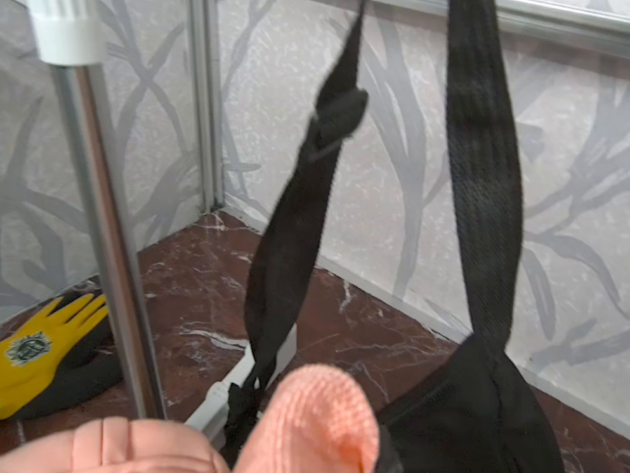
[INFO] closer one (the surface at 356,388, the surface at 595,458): surface at 356,388
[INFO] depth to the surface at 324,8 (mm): 537
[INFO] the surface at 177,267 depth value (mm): 656
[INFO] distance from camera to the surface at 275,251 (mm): 212
